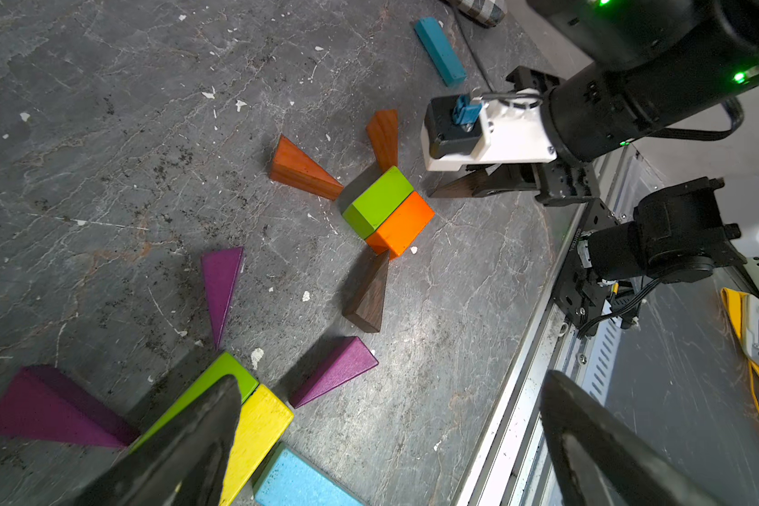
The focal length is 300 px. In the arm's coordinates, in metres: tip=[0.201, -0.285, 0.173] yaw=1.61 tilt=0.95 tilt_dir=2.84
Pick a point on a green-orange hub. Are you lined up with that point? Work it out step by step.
Green-orange hub: at (381, 199)
Going straight down, the gripper lands at: (305, 376)
Error right in the picture ≈ 0.048 m
Error up in the picture ≈ 0.132 m
Picture right, in the arm's axes = (cos(yaw), sin(yaw)) = (cos(1.61), sin(1.61)) = (-0.039, 0.999)
Picture up, in the arm's axes = (-sin(yaw), cos(yaw)) = (-0.999, -0.039)
Move = error right × picture right + error up × picture up = 0.048 × (-0.039, 0.999) + 0.132 × (-0.999, -0.039) = (-0.134, 0.043) m
Goal = tip + move = (0.201, -0.285) + (-0.134, 0.043) = (0.067, -0.242) m
Length of the move = √((-0.134)² + 0.043²) = 0.141 m
Lined up (within 0.02 m)? 0.141 ≥ 0.02, so no
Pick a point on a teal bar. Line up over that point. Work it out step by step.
Teal bar: at (440, 52)
Going straight down, the gripper lands at: (305, 376)
Error right in the picture ≈ 0.131 m
Error up in the picture ≈ 0.350 m
Picture right, in the arm's axes = (cos(yaw), sin(yaw)) = (cos(1.61), sin(1.61)) = (-0.039, 0.999)
Picture up, in the arm's axes = (-sin(yaw), cos(yaw)) = (-0.999, -0.039)
Move = error right × picture right + error up × picture up = 0.131 × (-0.039, 0.999) + 0.350 × (-0.999, -0.039) = (-0.355, 0.117) m
Goal = tip + move = (0.201, -0.285) + (-0.355, 0.117) = (-0.154, -0.168) m
Length of the move = √((-0.355)² + 0.117²) = 0.374 m
Lined up to begin with (within 0.02 m)? 0.374 ≥ 0.02, so no
